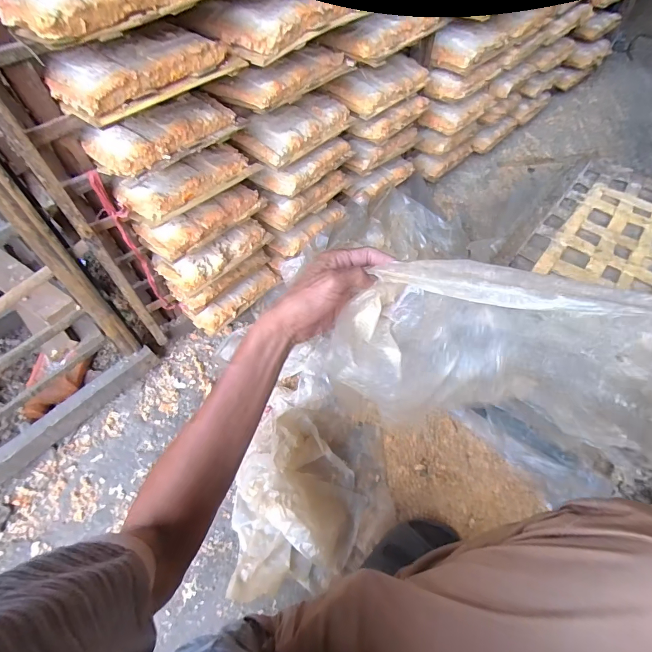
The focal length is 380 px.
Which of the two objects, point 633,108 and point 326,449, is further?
point 633,108

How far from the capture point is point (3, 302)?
57.7 cm

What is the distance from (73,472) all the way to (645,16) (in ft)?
9.168

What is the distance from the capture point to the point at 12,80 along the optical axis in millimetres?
448

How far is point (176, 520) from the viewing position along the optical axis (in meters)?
0.356

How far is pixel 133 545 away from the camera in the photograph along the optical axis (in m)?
0.302

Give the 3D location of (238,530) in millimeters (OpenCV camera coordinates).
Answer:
(-163, 381, 711)

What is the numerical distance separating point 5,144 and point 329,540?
2.472 feet

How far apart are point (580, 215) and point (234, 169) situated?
64.6cm

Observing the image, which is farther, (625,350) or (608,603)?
(625,350)

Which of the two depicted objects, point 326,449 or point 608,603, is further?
point 326,449

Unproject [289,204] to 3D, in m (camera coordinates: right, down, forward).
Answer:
(-0.077, -0.255, 0.799)

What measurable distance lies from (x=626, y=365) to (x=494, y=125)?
1.053 meters

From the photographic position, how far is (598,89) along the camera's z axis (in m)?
1.532

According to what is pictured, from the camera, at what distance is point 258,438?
0.754m

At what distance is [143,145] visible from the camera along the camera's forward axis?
0.520 m

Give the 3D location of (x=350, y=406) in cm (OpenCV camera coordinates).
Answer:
(5.3, 17.3, 81.8)

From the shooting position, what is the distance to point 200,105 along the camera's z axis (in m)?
0.584

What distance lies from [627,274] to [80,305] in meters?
0.931

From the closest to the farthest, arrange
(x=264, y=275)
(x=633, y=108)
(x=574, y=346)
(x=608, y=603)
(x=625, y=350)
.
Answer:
(x=608, y=603)
(x=625, y=350)
(x=574, y=346)
(x=264, y=275)
(x=633, y=108)

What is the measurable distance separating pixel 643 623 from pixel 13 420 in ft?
3.423

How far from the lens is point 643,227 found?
70.3 centimetres

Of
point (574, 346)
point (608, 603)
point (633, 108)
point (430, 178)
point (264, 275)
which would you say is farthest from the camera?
point (633, 108)
